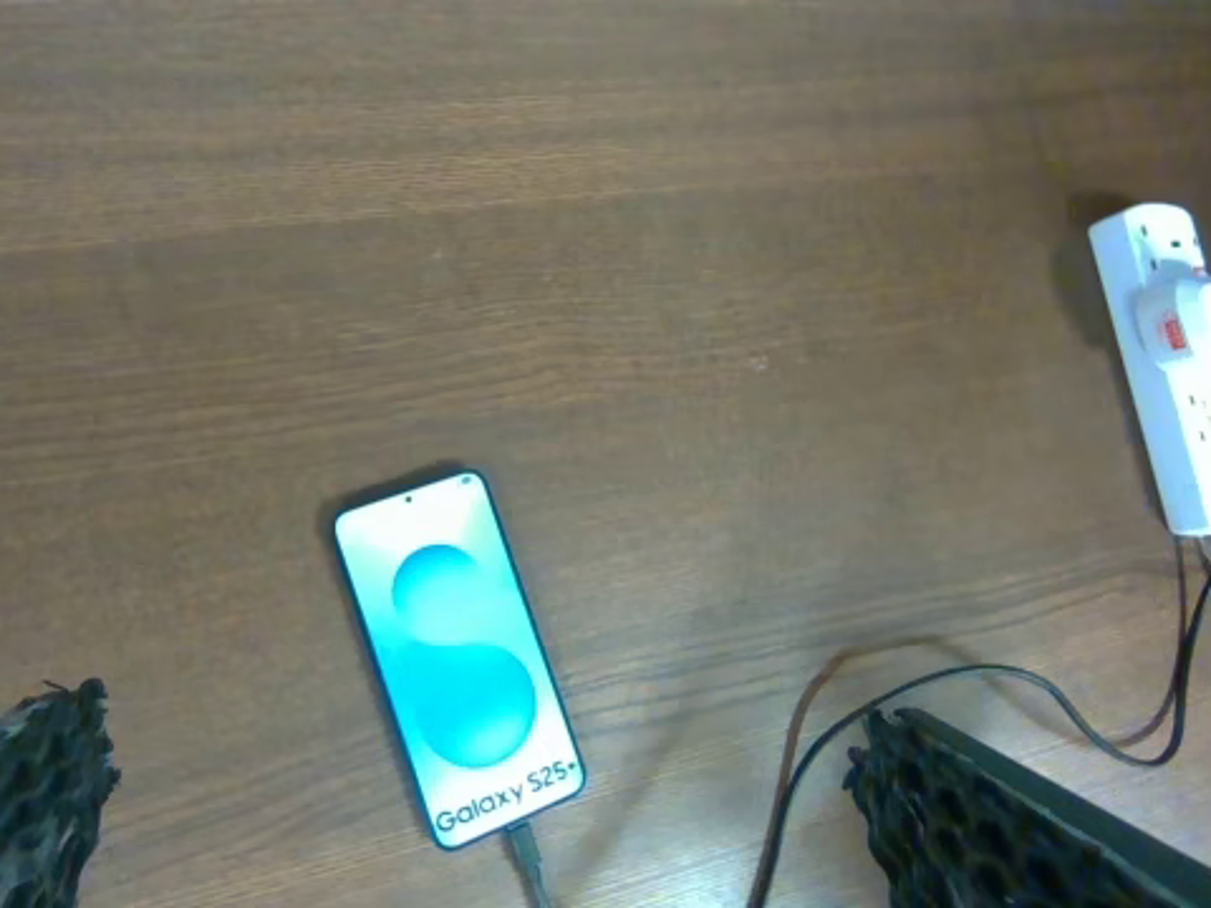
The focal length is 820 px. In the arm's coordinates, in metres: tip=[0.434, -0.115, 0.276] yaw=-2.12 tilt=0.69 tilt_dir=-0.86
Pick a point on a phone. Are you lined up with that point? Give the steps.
Phone: at (450, 626)
Going straight down, the gripper lands at: (337, 652)
Offset right in the picture ≈ 0.049 m
Offset up in the picture ≈ 0.011 m
Picture right, in the arm's axes = (cos(yaw), sin(yaw)) = (cos(-2.12), sin(-2.12)) = (-0.522, -0.853)
Picture up, in the arm's axes = (-sin(yaw), cos(yaw)) = (0.853, -0.522)
Move = offset right · picture right + offset up · picture up = 0.049 · (-0.522, -0.853) + 0.011 · (0.853, -0.522) = (-0.016, -0.048) m
New position = tip + move = (0.434, -0.115) + (-0.016, -0.048) = (0.418, -0.163) m
Distance to move = √((-0.016)² + (-0.048)²) = 0.051 m
Lined up (within 0.02 m)? 0.051 ≥ 0.02, so no
